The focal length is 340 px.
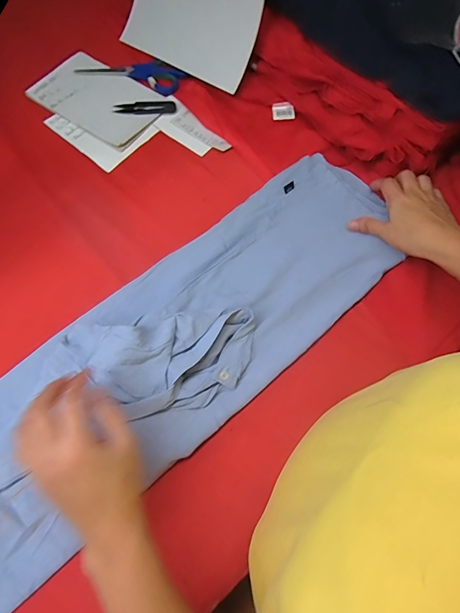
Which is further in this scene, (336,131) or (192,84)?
(192,84)

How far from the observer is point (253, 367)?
16.07 inches

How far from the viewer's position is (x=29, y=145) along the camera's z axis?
0.51 m

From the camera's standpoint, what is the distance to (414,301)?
0.41 metres

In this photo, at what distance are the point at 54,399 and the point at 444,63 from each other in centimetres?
62.5

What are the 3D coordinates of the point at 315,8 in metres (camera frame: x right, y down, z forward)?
(0.119, -0.415, 0.474)

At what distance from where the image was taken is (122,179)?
0.50 meters

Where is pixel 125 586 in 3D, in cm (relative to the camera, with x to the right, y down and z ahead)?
(-7.6, 20.2, 25.2)

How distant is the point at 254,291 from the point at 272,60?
15.09 inches

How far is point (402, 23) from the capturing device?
1.490ft

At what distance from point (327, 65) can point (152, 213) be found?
0.32m

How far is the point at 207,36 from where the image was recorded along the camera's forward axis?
1.788 feet

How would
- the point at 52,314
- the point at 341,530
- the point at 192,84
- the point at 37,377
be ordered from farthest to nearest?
the point at 192,84 → the point at 52,314 → the point at 37,377 → the point at 341,530

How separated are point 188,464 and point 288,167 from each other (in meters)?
0.41

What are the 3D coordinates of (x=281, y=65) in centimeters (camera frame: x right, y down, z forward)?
(7.9, -37.3, 52.5)

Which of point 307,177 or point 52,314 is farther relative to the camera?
point 307,177

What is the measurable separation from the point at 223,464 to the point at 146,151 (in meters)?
0.45

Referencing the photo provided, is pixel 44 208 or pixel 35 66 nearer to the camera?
pixel 44 208

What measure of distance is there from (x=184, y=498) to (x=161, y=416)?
85 millimetres

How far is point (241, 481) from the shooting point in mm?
391

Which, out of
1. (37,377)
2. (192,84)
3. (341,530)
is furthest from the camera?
(192,84)

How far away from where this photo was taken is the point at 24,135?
20.41 inches

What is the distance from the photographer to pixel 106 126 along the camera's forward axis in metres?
0.53
